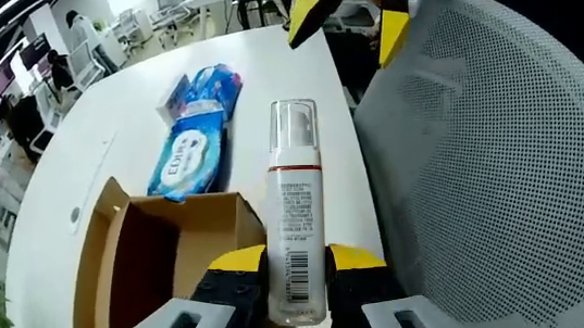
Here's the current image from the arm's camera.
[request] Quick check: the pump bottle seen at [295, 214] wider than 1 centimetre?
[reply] Yes.
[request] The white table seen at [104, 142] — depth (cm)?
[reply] ~44.6 centimetres.
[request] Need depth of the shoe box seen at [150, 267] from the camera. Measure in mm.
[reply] ~215 millimetres.
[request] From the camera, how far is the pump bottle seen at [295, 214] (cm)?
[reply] ~10.2 centimetres.
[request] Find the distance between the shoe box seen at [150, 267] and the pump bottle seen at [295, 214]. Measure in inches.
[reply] ~9.8 inches.
